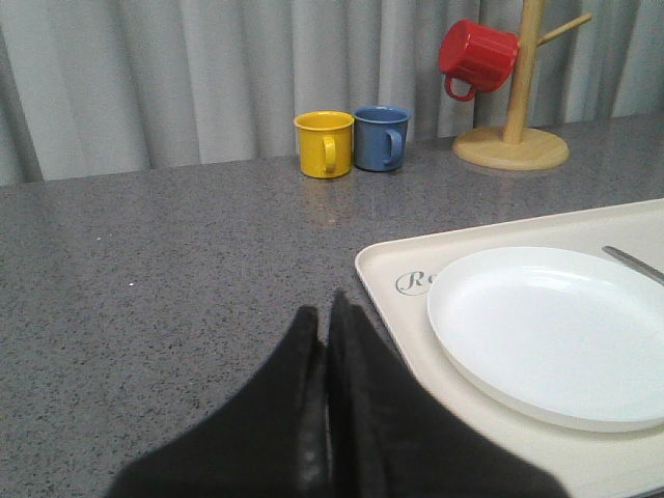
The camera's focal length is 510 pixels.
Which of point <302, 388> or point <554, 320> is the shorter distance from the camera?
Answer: point <302, 388>
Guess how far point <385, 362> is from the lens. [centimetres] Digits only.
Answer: 9
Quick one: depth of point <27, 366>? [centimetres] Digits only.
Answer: 36
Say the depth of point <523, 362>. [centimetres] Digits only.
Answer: 34
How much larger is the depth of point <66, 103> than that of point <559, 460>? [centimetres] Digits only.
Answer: 35
